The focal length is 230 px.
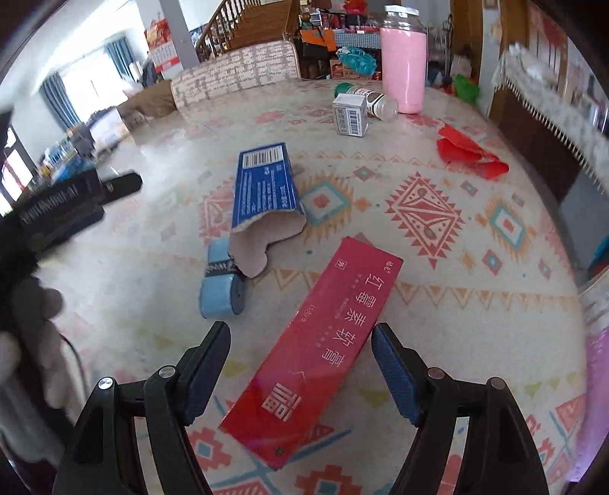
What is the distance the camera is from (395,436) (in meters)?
0.097

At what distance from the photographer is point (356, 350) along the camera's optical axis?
0.337 ft

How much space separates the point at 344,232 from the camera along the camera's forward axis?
17.8cm

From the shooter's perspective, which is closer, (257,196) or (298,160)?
(257,196)

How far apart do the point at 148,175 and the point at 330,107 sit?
0.319 m

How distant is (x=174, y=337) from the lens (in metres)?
0.151

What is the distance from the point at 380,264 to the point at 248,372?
102 mm

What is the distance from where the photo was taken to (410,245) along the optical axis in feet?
0.532

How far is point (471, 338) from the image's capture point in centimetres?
11.7

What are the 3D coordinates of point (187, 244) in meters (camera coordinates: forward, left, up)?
(0.199, 0.105, 0.017)

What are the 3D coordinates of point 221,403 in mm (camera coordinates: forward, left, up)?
(122, 49, -88)

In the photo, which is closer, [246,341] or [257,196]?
[246,341]

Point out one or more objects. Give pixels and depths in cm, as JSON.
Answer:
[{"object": "green-capped bottle", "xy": [378, 105], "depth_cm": 25.0}, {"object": "small white box", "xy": [350, 114], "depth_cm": 22.4}, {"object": "long red carton", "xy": [327, 343], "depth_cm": 10.7}, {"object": "torn blue box", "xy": [263, 182], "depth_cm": 17.7}, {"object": "light-blue roll", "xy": [221, 285], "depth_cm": 14.7}, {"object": "crumpled red wrapper", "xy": [468, 152], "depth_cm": 19.5}]

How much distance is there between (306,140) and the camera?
0.867 ft

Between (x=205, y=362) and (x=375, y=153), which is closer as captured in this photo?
(x=205, y=362)

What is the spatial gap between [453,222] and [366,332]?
0.436 ft

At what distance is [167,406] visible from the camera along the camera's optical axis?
53 millimetres

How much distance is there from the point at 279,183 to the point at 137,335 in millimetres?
173
